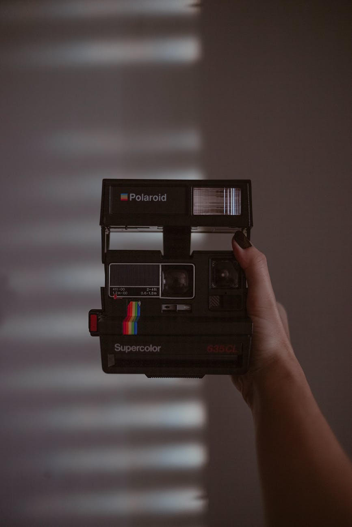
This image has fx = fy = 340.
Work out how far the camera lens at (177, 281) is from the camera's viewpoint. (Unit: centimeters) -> 26.3
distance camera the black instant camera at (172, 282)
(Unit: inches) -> 10.3
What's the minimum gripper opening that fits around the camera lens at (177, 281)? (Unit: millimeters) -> 27
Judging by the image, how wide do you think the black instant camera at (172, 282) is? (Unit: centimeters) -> 10.6
